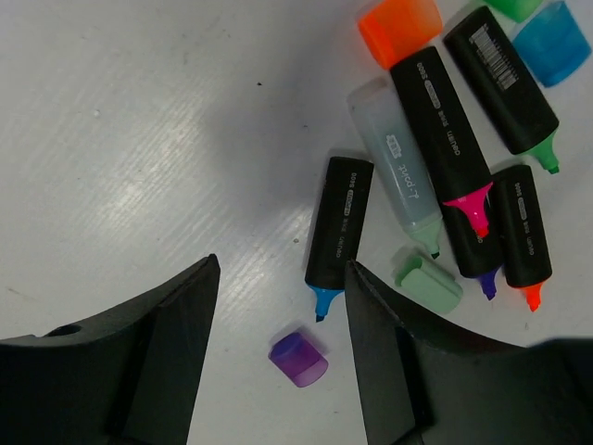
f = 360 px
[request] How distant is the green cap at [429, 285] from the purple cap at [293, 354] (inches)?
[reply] 3.7 in
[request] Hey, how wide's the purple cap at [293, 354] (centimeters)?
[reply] 3.4 cm
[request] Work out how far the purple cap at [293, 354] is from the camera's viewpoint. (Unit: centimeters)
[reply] 22.8 cm
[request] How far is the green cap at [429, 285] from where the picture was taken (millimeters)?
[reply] 214 mm
